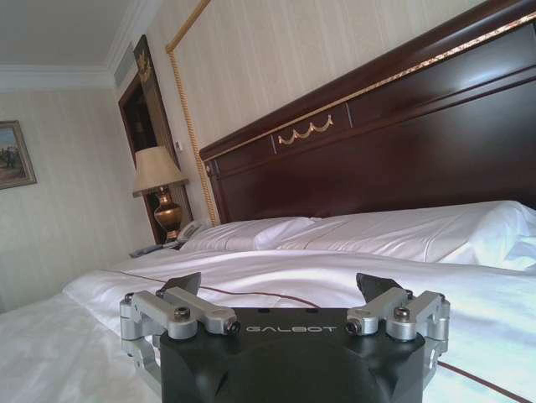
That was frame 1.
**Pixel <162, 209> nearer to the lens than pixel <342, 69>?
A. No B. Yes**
A

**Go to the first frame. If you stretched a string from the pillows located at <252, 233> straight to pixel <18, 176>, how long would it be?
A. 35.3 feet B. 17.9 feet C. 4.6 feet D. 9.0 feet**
D

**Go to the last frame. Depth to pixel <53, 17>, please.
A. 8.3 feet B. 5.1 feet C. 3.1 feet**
A

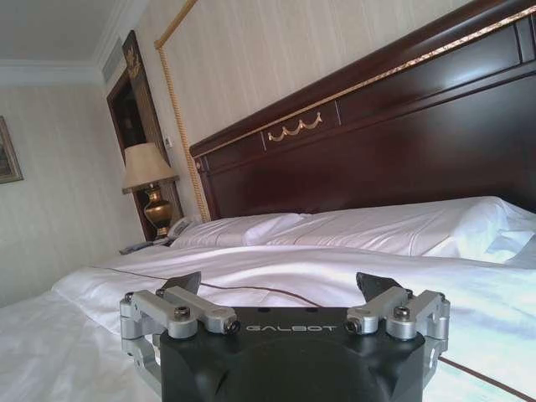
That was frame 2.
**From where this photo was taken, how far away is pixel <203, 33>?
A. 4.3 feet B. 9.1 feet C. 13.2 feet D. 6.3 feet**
D

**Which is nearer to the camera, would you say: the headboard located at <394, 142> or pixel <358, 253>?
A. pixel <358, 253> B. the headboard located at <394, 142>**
A

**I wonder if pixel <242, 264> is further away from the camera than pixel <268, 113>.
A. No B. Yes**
A

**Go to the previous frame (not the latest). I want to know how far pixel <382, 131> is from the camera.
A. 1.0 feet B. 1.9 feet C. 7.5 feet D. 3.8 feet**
D

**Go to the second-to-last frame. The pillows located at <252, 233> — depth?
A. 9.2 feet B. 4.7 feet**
B

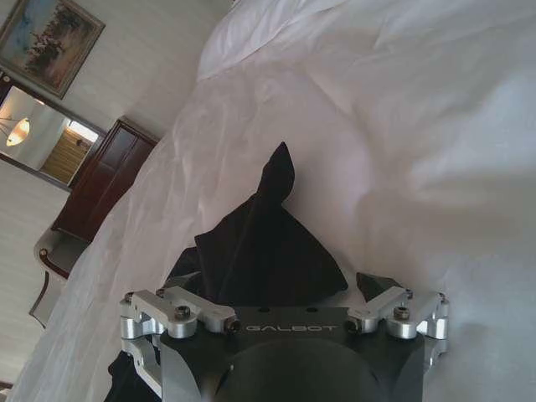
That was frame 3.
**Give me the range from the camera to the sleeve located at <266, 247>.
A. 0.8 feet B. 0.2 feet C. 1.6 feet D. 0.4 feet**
A

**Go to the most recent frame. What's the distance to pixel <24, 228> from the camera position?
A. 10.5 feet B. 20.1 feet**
A

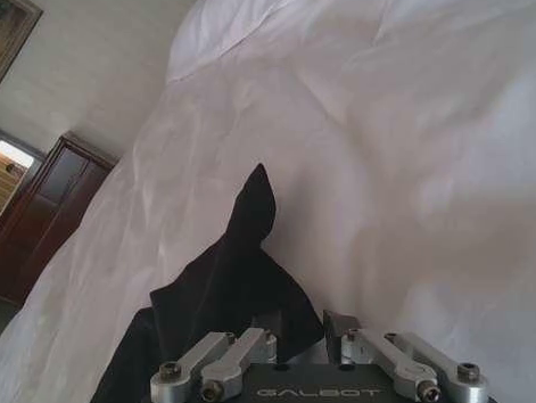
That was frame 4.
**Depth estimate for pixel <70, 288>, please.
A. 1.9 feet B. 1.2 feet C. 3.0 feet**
C

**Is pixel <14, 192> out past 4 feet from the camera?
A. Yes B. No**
A

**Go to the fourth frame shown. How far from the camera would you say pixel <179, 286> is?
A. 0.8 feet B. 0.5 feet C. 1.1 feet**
C

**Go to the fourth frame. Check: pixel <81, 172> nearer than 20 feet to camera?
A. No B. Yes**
B

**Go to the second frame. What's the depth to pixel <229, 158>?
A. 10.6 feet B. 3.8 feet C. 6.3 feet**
C

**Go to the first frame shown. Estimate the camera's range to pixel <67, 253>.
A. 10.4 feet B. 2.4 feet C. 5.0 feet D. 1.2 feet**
A

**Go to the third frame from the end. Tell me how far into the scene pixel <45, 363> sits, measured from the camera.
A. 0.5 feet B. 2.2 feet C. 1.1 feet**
B

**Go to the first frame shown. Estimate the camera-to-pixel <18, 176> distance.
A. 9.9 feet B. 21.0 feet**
A

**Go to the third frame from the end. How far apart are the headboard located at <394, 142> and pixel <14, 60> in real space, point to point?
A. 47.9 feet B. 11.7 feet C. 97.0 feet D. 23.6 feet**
B

